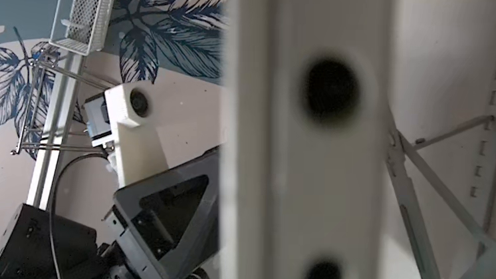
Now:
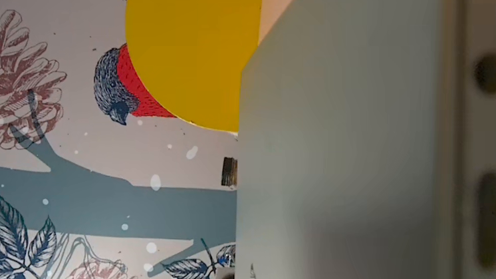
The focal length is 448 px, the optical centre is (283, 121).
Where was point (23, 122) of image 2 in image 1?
out of view
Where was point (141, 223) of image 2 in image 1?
out of view
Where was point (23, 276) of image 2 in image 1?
out of view
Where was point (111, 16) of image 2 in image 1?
out of view
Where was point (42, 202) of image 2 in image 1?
out of view
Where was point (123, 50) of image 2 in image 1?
out of view
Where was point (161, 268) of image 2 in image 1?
out of view
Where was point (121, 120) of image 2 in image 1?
out of view
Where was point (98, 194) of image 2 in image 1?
out of view
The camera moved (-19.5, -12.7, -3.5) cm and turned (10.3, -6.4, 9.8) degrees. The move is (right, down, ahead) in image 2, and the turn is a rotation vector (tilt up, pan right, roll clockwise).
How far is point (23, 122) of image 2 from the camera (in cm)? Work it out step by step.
In image 1: out of view, so can't triangulate
Estimated depth ≈ 71.8 cm
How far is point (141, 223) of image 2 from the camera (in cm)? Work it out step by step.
In image 1: out of view, so can't triangulate
Estimated depth ≈ 74.6 cm
